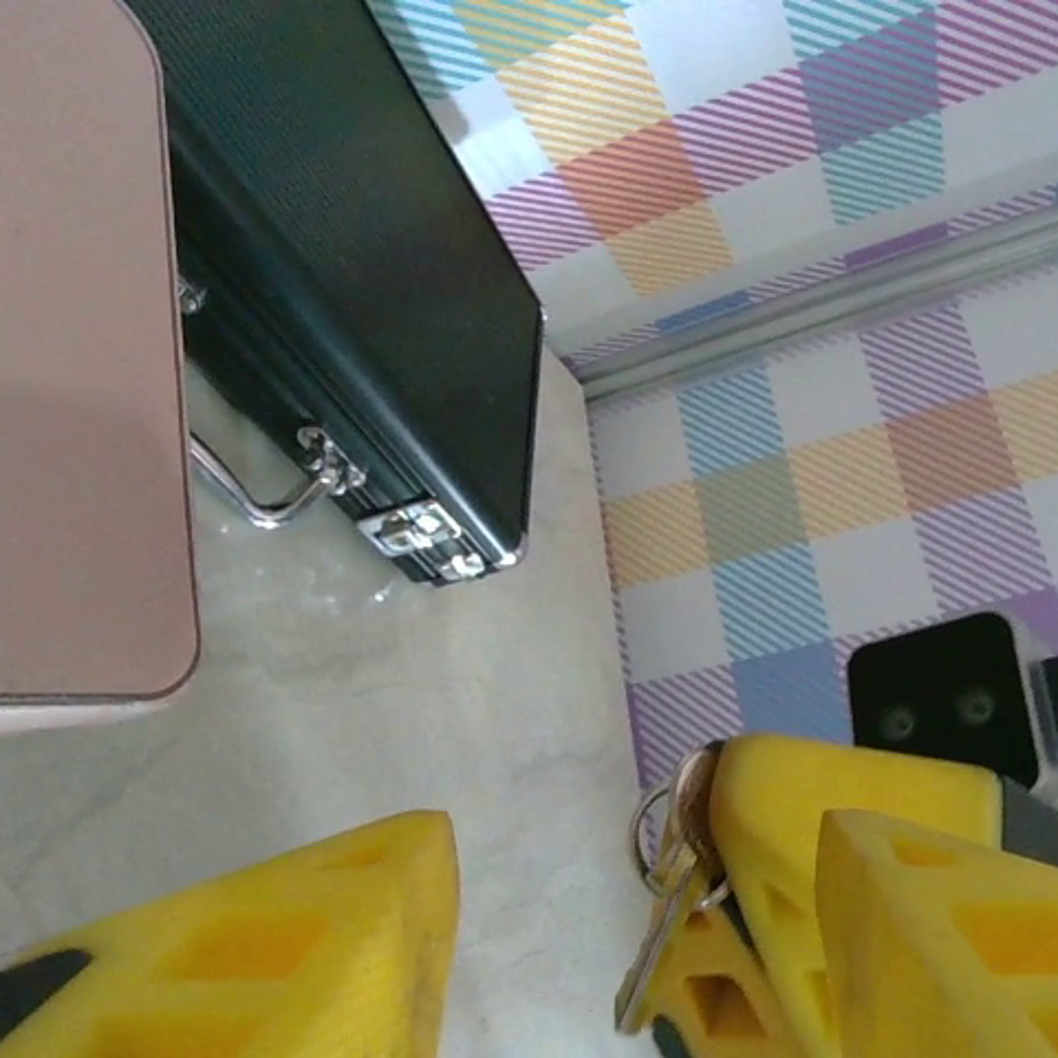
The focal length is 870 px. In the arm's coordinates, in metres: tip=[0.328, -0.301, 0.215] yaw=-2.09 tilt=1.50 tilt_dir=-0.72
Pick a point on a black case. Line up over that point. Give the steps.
Black case: at (358, 289)
Going straight down, the gripper lands: left of the image
Gap right in the image ≈ 0.004 m
Gap up in the image ≈ 0.263 m
Image right, in the arm's axes = (cos(yaw), sin(yaw)) = (cos(-2.09), sin(-2.09)) = (-0.496, -0.868)
Image up, in the arm's axes = (-sin(yaw), cos(yaw)) = (0.868, -0.496)
Move = gap right × image right + gap up × image up = 0.004 × (-0.496, -0.868) + 0.263 × (0.868, -0.496) = (0.226, -0.134) m
Goal = tip + move = (0.328, -0.301) + (0.226, -0.134) = (0.554, -0.435) m
Length of the move = √(0.226² + (-0.134)²) = 0.263 m
Lined up to begin with (within 0.02 m)? 0.263 ≥ 0.02, so no
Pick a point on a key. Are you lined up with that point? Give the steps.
Key: at (662, 937)
Going straight down, the gripper lands: left of the image
Gap right in the image ≈ 0.024 m
Gap up in the image ≈ 0.003 m
Image right, in the arm's axes = (cos(yaw), sin(yaw)) = (cos(-2.09), sin(-2.09)) = (-0.496, -0.868)
Image up, in the arm's axes = (-sin(yaw), cos(yaw)) = (0.868, -0.496)
Move = gap right × image right + gap up × image up = 0.024 × (-0.496, -0.868) + 0.003 × (0.868, -0.496) = (-0.009, -0.022) m
Goal = tip + move = (0.328, -0.301) + (-0.009, -0.022) = (0.319, -0.323) m
Length of the move = √((-0.009)² + (-0.022)²) = 0.024 m
Lined up (within 0.02 m)? 0.024 ≥ 0.02, so no
